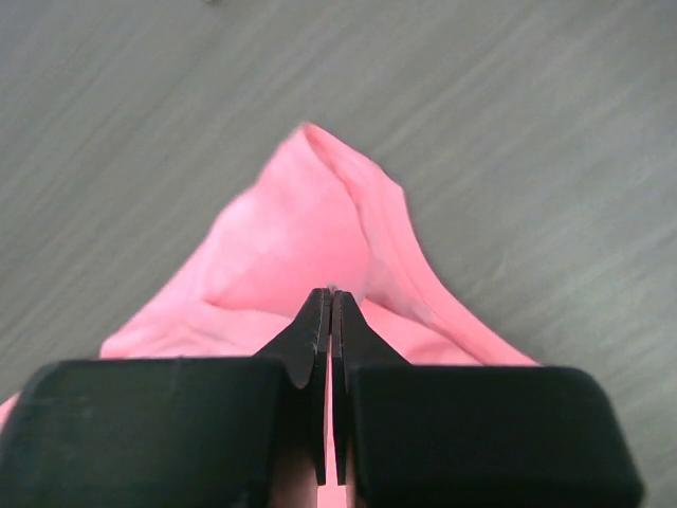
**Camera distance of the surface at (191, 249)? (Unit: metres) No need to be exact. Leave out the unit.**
0.31

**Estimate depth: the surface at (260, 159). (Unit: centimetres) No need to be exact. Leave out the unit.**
30

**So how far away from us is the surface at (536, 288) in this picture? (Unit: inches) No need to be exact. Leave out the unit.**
9

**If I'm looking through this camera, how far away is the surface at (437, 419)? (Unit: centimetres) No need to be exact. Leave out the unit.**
3

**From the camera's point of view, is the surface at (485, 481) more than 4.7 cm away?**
Nope.

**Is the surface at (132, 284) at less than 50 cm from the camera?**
Yep.

